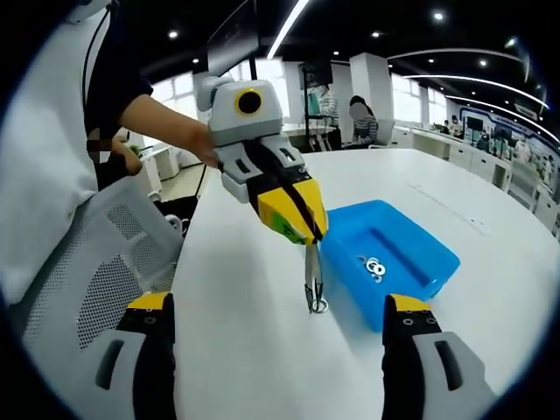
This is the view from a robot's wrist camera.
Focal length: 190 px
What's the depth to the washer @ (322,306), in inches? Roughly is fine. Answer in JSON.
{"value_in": 7}
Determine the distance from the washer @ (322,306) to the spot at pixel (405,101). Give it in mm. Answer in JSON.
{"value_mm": 6014}
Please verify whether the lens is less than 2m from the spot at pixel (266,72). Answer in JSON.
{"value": false}
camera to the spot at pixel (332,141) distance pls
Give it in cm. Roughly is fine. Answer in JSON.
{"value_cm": 235}
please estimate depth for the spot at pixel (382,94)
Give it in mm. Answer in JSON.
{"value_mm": 3176}
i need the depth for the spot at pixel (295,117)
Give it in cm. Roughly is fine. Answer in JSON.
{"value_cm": 403}
